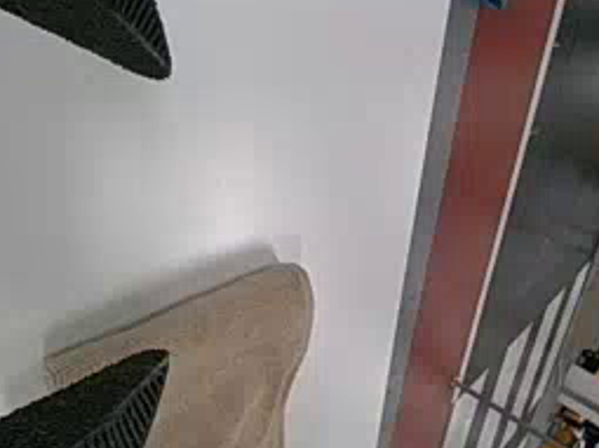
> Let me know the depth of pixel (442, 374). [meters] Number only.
3.25
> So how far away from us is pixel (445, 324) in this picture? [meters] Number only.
2.96
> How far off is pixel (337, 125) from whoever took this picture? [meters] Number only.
0.38
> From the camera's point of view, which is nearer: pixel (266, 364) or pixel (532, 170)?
pixel (266, 364)
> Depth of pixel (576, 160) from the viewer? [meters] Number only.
3.70
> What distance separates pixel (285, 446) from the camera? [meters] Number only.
0.51
